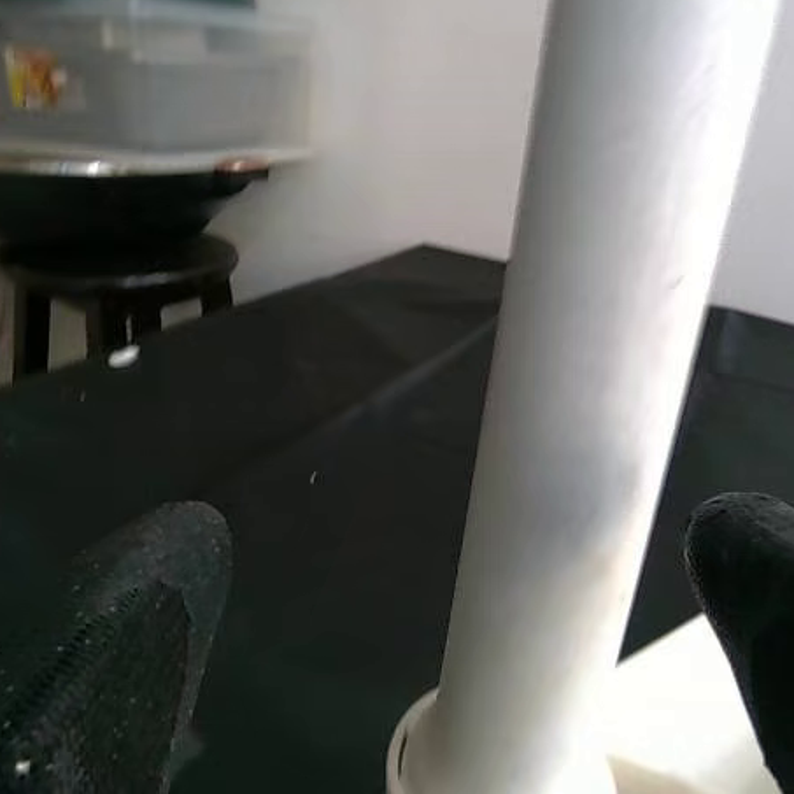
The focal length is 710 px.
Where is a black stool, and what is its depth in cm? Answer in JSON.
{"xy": [114, 277], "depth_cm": 79.5}
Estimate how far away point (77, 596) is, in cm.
7.0
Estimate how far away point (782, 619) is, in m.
0.078
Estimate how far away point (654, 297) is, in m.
0.097
